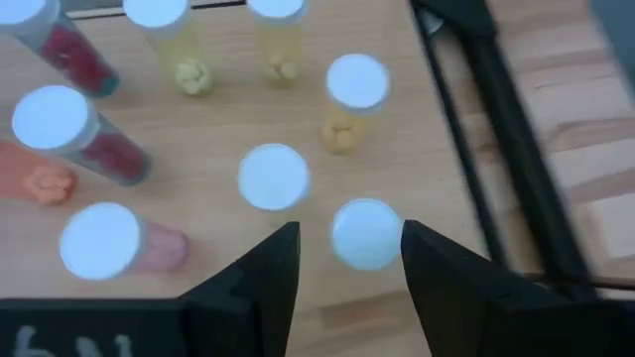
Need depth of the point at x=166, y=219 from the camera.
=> I'd estimate 175 mm.
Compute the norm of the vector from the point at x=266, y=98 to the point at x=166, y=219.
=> That's roughly 92 mm.
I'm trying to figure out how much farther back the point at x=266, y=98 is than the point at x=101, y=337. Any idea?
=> 163 mm, approximately.
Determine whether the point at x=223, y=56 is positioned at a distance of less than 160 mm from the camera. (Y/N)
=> N
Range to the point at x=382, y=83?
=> The depth is 138 mm.
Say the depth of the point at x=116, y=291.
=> Close to 163 mm.
